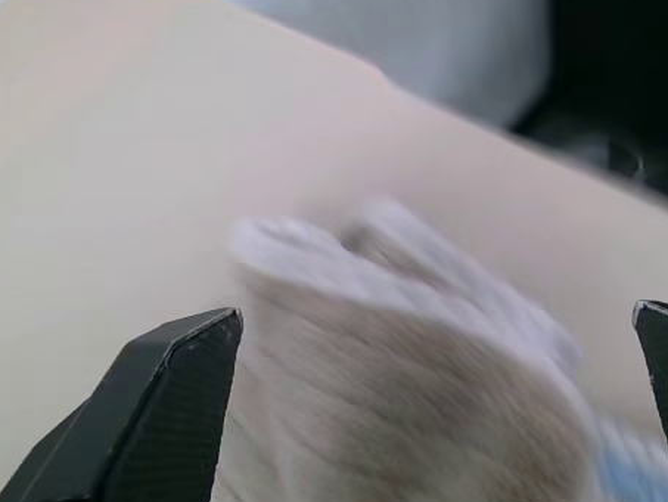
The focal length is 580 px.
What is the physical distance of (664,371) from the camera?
92 millimetres

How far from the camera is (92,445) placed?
0.063 m

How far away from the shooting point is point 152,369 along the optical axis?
73mm

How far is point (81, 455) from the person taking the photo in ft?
0.203

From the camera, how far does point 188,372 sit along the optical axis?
8.0 cm

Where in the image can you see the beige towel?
(388,448)
